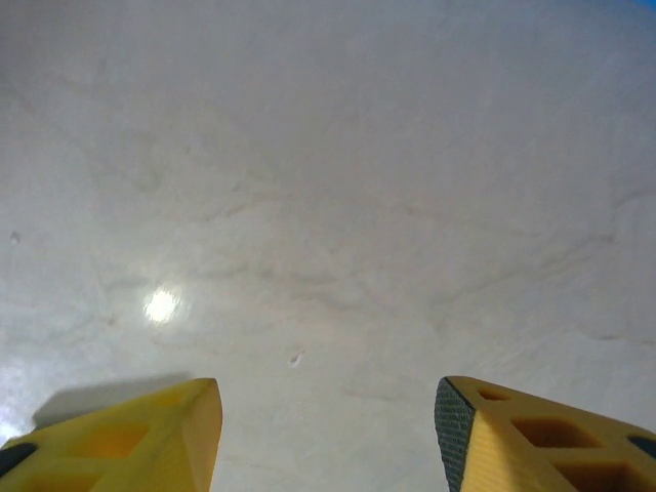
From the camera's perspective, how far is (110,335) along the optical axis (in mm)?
191

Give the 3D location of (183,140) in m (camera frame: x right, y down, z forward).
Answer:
(-0.057, -0.043, 0.164)

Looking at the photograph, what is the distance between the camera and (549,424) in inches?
2.77

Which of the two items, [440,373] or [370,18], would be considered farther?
[440,373]

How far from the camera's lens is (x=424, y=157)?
0.559ft

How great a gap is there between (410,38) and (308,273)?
106 mm

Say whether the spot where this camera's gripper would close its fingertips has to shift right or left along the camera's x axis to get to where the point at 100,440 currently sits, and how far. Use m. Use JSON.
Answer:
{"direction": "left", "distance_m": 0.040}

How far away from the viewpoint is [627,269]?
192 millimetres

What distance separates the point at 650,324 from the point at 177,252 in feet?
0.771

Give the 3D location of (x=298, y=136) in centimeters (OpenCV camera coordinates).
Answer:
(-1.0, -4.5, 16.5)

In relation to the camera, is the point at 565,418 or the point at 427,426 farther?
the point at 427,426

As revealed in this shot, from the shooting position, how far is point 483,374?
0.208 m

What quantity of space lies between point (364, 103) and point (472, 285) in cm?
9.8

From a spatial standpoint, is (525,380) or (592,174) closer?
(592,174)

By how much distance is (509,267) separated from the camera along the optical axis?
0.189 m

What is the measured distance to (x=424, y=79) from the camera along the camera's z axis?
0.160m

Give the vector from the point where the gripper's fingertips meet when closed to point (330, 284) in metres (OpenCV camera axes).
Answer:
(0.002, -0.018, 0.094)

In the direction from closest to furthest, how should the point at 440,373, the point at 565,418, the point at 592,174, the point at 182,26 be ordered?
1. the point at 565,418
2. the point at 182,26
3. the point at 592,174
4. the point at 440,373

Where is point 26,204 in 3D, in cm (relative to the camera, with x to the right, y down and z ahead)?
(-12.6, -1.8, 16.9)

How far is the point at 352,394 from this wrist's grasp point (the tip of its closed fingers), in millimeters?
123

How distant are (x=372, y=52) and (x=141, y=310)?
15.1 cm

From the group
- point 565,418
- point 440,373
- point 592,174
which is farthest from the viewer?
point 440,373

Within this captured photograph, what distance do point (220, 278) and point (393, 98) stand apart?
0.108 m

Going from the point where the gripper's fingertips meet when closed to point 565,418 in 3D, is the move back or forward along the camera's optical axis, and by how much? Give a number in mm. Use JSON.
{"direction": "back", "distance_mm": 23}

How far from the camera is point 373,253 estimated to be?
0.183 m

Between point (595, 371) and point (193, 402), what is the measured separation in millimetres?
218

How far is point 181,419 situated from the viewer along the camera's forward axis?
0.071 meters
